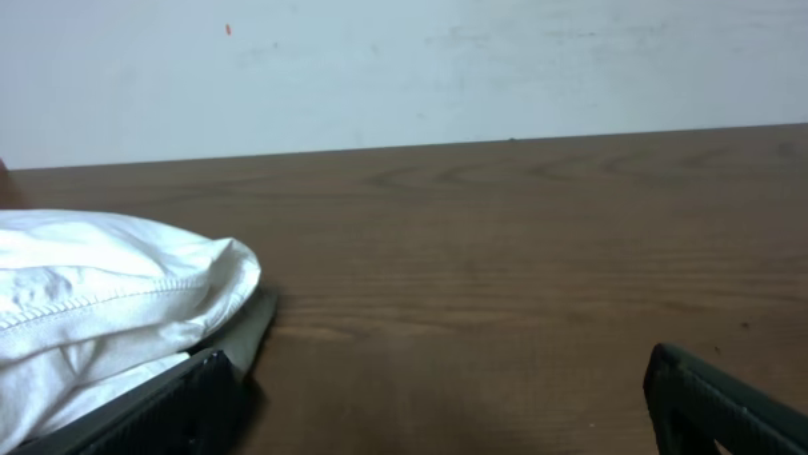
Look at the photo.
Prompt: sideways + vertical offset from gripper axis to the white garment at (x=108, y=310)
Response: left: 14.6 cm and down: 5.2 cm

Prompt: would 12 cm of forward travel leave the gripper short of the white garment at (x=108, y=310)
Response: no

